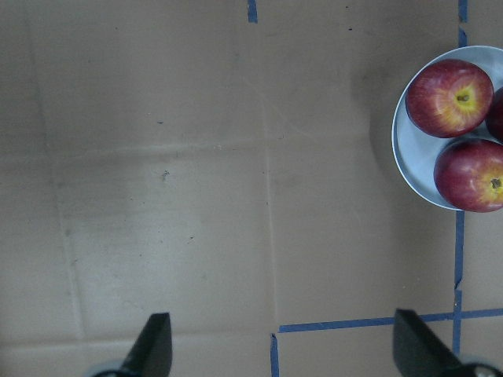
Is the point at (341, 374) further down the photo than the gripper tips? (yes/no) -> Yes.
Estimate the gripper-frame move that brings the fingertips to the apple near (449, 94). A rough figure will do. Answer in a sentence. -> The fingertips will meet the apple near (449, 94) after a gripper-frame move of 7in right, 5in up and 8in forward.
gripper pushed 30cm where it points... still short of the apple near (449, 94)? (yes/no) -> No
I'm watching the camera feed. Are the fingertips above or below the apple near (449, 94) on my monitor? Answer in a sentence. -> The fingertips appear below the apple near (449, 94) in the photo.
